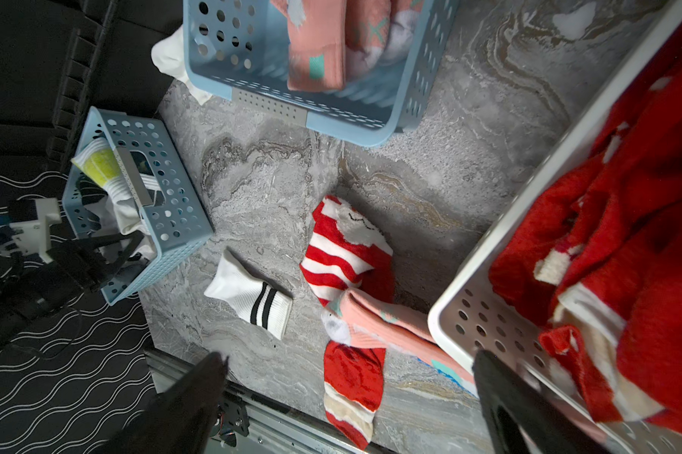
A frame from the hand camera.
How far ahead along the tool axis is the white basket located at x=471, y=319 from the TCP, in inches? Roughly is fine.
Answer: Around 3 inches forward.
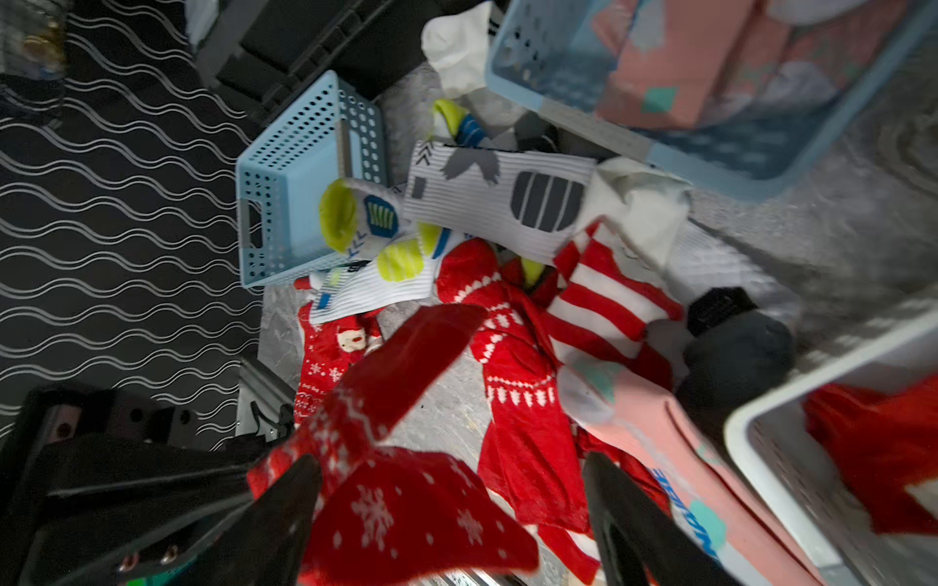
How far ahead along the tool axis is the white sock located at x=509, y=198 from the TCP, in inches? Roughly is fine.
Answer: Around 9 inches forward.
